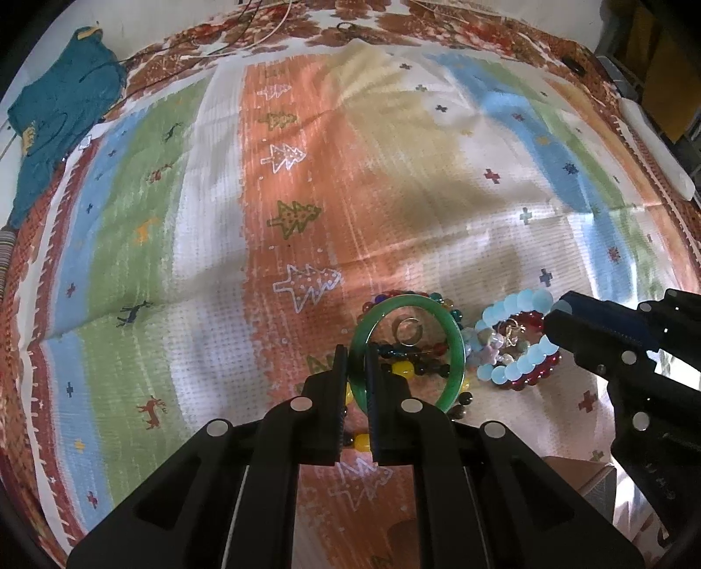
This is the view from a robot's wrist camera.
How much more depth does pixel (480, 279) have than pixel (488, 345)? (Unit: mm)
30
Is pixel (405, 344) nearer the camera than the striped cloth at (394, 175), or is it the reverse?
pixel (405, 344)
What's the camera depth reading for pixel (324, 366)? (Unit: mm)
162
